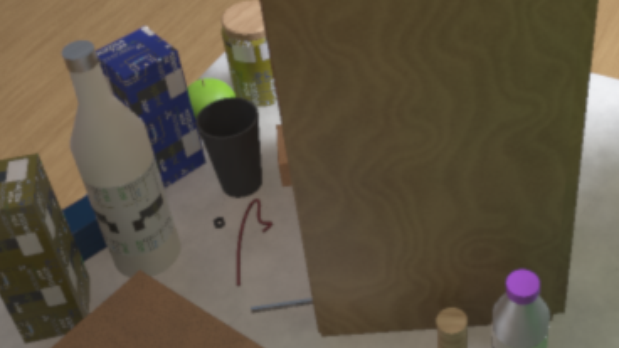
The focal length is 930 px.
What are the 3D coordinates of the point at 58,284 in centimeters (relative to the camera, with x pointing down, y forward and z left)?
(11.0, 102.0, 25.2)

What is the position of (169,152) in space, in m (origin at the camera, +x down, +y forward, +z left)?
(-0.028, 1.186, 0.169)

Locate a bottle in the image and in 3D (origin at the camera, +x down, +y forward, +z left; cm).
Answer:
(118,170), at (-0.5, 99.9, 19.2)

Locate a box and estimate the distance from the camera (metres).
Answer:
(26, 246), 0.974 metres

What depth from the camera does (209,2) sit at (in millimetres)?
2680

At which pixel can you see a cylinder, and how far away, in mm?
[451, 333], 953 mm

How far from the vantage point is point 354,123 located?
0.808m

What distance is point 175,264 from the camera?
1.127 m

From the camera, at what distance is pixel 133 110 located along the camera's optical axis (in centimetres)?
111.6

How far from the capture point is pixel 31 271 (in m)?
1.000

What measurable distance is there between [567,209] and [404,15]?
0.942 feet

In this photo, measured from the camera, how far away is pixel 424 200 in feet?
2.867

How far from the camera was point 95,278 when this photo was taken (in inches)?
44.43

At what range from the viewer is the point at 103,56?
1.114 meters

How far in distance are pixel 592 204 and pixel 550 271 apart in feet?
0.665
